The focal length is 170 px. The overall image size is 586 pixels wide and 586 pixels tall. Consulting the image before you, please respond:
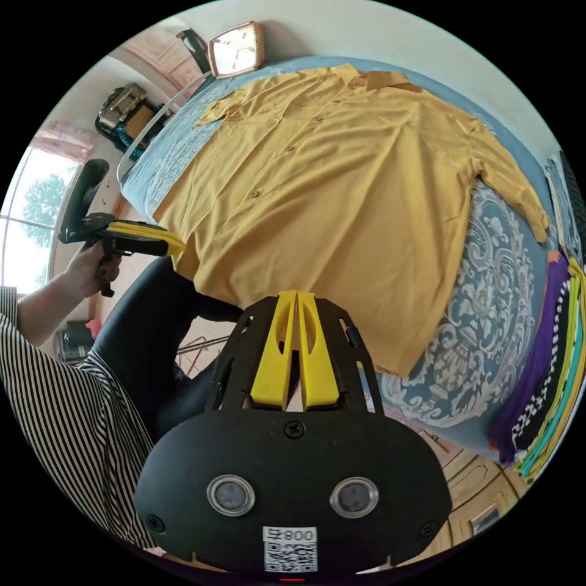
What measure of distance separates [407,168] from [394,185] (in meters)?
0.06

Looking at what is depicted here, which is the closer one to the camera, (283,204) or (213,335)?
(283,204)

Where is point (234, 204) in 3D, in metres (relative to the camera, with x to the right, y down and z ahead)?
(-0.127, -0.188, 0.309)

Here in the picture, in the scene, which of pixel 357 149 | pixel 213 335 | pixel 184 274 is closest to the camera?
pixel 357 149

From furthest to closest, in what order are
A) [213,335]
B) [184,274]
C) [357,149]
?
[213,335], [184,274], [357,149]

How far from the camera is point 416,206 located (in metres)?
0.22

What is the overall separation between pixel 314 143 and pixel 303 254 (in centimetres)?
25.5

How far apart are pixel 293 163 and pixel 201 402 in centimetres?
47.7

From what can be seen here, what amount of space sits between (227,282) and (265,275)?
0.08m

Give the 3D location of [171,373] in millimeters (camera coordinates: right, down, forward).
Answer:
(-300, 186, 323)

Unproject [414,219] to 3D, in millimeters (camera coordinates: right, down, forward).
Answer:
(195, -127, 225)

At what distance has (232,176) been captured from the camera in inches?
12.69

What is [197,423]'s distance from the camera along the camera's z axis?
0.04m

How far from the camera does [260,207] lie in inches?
11.40

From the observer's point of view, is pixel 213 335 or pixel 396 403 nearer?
pixel 396 403

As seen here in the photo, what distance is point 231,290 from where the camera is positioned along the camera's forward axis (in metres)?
0.31

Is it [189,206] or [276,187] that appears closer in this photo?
[276,187]

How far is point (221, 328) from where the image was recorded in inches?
42.75

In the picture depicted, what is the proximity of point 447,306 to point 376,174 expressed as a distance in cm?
25.6

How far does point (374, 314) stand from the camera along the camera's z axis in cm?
23.4

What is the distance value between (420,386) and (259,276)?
319mm

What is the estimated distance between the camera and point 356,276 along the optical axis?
0.24 m

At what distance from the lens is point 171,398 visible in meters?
0.25
